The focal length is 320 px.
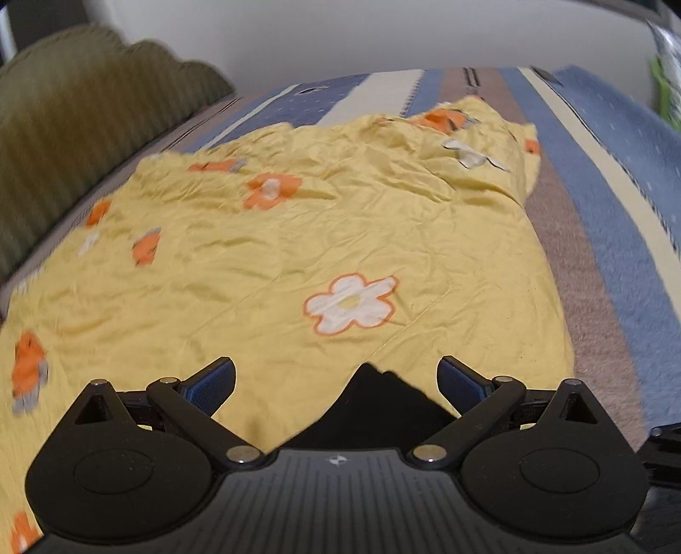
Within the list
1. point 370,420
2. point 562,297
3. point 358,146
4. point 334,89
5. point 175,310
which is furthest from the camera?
point 334,89

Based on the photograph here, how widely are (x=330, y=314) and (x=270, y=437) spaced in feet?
0.328

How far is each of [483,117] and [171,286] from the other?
534 millimetres

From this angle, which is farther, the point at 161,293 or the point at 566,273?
the point at 161,293

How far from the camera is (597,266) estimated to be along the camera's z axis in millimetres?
239

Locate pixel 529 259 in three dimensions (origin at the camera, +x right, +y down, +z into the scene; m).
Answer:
(0.164, -0.019, 0.234)

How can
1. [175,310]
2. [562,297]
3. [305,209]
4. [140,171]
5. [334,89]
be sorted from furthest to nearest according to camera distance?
1. [334,89]
2. [140,171]
3. [305,209]
4. [175,310]
5. [562,297]

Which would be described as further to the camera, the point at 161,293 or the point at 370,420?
the point at 161,293

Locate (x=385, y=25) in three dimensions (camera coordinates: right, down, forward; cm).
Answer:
(26.0, -137.9, 128.0)

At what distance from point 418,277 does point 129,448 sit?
0.223 metres

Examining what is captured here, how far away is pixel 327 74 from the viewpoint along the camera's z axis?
1617 mm

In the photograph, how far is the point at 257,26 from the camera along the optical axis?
145.7cm

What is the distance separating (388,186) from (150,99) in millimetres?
1552

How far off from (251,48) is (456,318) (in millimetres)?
2163

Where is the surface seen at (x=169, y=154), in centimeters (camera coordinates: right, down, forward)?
(-46.3, -35.2, 73.3)

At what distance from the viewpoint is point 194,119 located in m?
1.355

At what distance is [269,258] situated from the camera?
296 mm

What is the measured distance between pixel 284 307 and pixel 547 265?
0.228 m

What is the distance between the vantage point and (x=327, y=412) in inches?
7.07

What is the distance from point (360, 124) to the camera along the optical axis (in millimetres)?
505

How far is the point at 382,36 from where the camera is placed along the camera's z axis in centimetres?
133.2

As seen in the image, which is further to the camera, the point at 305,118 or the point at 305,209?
the point at 305,118

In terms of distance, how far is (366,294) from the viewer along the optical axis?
0.793 ft
